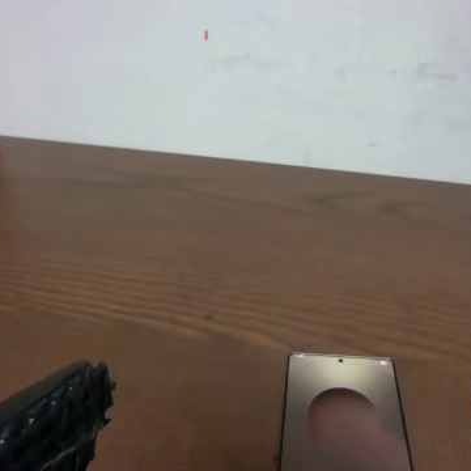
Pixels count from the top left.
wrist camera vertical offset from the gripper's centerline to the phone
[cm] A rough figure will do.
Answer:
Around 15 cm down, I think.
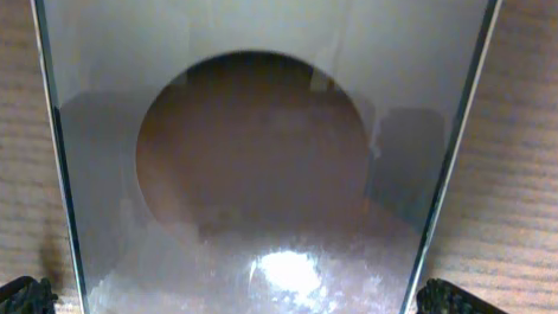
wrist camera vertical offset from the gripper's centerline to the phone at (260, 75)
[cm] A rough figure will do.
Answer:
Around 5 cm up, I think.
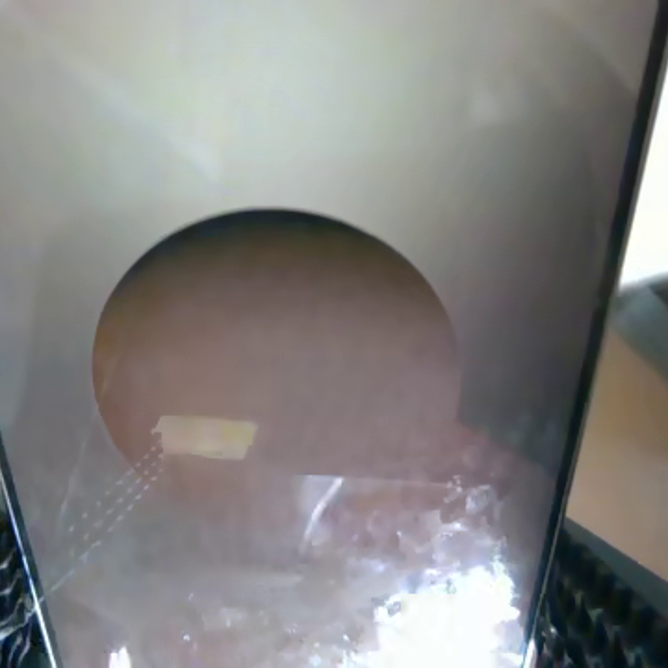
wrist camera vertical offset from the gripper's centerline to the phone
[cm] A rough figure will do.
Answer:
Around 6 cm up, I think.
